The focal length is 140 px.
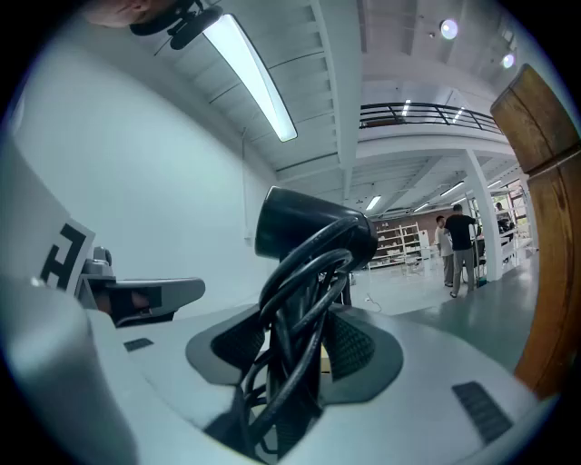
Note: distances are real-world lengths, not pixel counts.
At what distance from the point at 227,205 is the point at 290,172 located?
1.542 meters

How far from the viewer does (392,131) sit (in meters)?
1.495

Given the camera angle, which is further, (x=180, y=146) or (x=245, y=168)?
(x=245, y=168)

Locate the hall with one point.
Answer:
(458, 245)

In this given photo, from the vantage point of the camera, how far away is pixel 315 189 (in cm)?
325.7

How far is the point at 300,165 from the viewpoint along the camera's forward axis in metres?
2.189

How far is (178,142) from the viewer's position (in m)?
0.635

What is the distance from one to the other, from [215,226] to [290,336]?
3.357 feet

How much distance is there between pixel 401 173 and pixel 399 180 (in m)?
0.376

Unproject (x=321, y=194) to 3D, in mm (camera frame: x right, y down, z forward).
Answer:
(802, -1084, 3580)

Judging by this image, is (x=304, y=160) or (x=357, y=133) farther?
(x=304, y=160)

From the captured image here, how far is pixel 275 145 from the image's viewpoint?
1.692 m

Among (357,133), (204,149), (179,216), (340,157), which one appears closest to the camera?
(179,216)

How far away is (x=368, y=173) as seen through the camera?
8.780ft

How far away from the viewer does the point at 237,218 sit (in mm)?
1174

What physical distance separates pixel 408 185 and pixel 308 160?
319.2 centimetres

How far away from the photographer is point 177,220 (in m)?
0.638

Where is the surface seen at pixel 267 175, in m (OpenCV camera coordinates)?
(-0.374, -0.886, 1.938)
